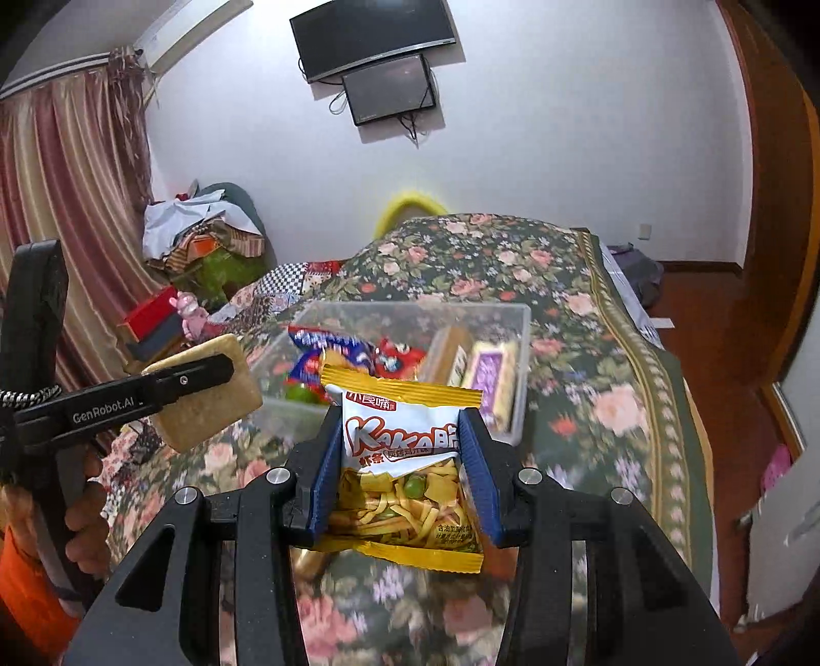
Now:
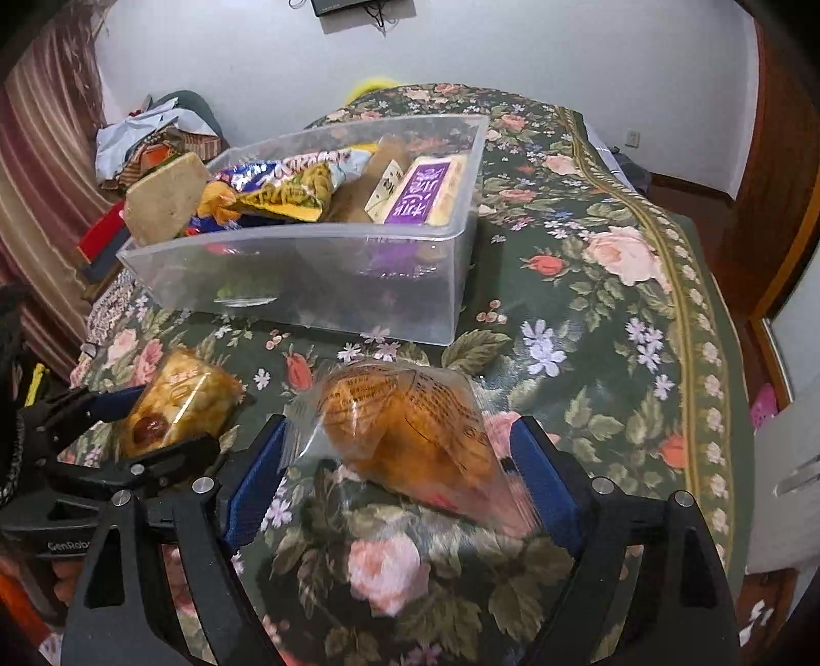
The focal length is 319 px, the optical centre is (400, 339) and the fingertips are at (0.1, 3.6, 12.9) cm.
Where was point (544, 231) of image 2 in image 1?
[564, 397]
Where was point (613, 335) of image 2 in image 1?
[605, 470]
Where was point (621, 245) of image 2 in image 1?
[618, 402]
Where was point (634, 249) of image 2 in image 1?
[626, 404]
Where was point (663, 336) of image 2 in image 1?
[640, 466]
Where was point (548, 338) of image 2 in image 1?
[563, 478]
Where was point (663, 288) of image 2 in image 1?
[644, 432]
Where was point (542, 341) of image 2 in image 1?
[559, 480]
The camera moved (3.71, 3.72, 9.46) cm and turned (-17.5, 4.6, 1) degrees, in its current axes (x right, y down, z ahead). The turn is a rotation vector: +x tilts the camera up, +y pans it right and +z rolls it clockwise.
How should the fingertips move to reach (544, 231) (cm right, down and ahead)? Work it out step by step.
Same point in image 1: (564, 397)
Lens distortion: too large to triangulate
Depth: about 18.2 cm
Right of the camera: about 9.2 cm
Down from the camera: about -7.0 cm
From the fingertips = (right, down, depth) - fingertips = (9.2, -7.0, 18.2) - (0.1, 3.6, 12.9) = (9.1, -10.6, 5.3) cm
Between the fingers? no
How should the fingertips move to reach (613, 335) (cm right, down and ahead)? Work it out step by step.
Same point in image 1: (605, 470)
Lens distortion: too large to triangulate
Depth: about 13.5 cm
Right of the camera: about 10.7 cm
Down from the camera: about -0.2 cm
From the fingertips = (right, down, depth) - fingertips = (10.7, -0.2, 13.5) - (0.1, 3.6, 12.9) = (10.6, -3.8, 0.6) cm
Between the fingers? no
